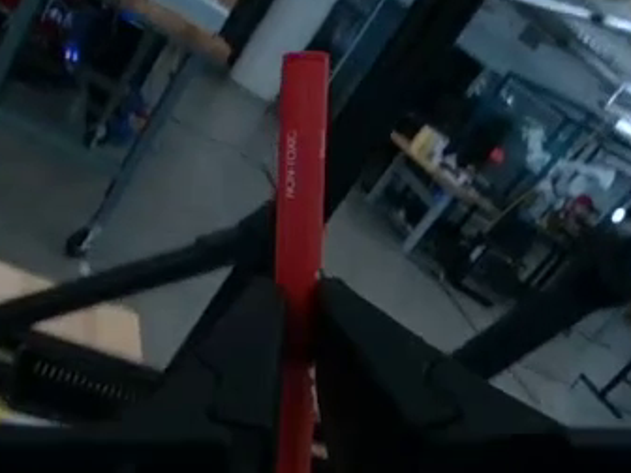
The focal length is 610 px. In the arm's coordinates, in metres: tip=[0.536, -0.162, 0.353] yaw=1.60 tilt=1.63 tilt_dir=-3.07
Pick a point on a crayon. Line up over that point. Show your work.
Crayon: pixel (293, 267)
Spot straight below the gripper: (302, 312)
Offset right in the picture: about -0.006 m
Offset up in the picture: about 0.000 m
Picture right, in the arm's axes = (cos(yaw), sin(yaw)) = (cos(1.60), sin(1.60)) = (-0.029, 1.000)
Picture up, in the arm's axes = (-sin(yaw), cos(yaw)) = (-1.000, -0.029)
Move = offset right * picture right + offset up * picture up = -0.006 * (-0.029, 1.000) + 0.000 * (-1.000, -0.029) = (0.000, -0.006) m
Goal = tip + move = (0.536, -0.162) + (0.000, -0.006) = (0.536, -0.168) m
Length of the move = sqrt(0.000^2 + (-0.006)^2) = 0.006 m
Lined up before moving (within 0.02 m)? 0.006 < 0.02, so yes
